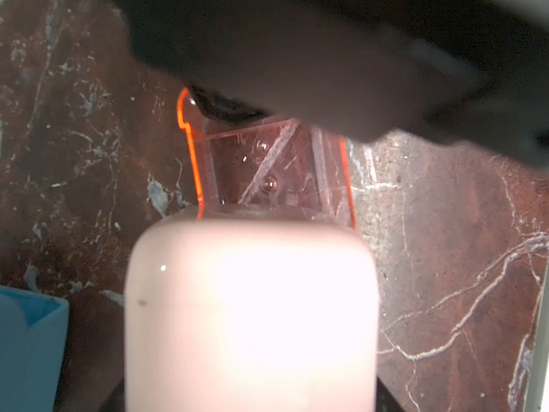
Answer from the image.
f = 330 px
- delta depth the tray at <272, 171> vs the spot at pixel <150, 283>?
- 8.0 centimeters
- Determine the distance from the spot at pixel <150, 283> to the tray at <272, 171>.
- 8.8 centimeters
- How far is the spot at pixel <128, 201> from me, looking through this camera?
- 13.9 centimeters
- What's the range from the camera to the spot at pixel <526, 289>?
- 15.5 centimeters
- What's the range from the camera to the spot at pixel <462, 214>?
- 15.1 centimeters
